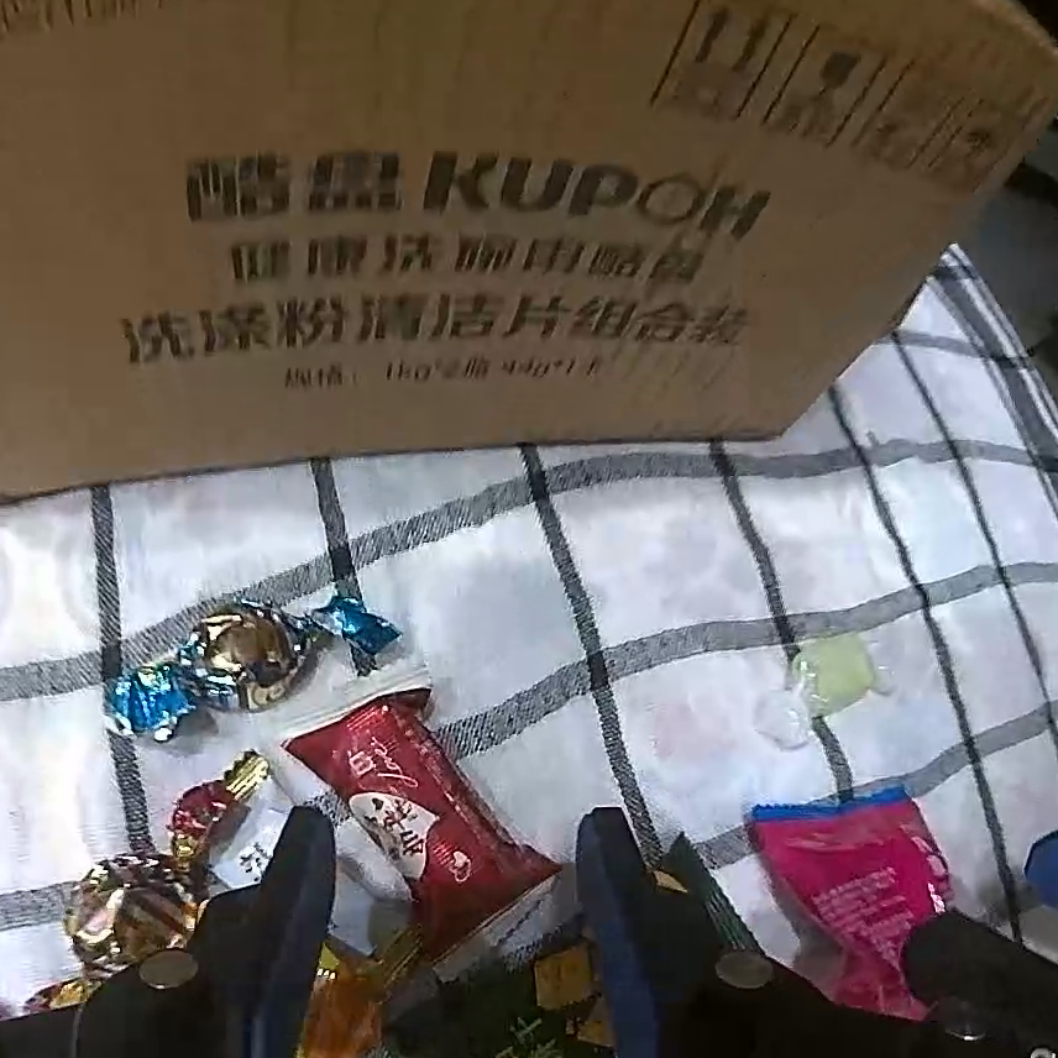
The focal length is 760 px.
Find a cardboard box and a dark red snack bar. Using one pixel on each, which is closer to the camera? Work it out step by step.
Cardboard box: at (186, 132), depth ≈ 8.6 cm
Dark red snack bar: at (377, 757), depth ≈ 14.9 cm
Depths: 8.6 < 14.9
Closer to the camera: cardboard box
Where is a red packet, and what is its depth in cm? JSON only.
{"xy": [865, 863], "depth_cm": 15.9}
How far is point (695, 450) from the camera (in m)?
0.212
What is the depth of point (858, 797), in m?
0.184
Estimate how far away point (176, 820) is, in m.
0.143
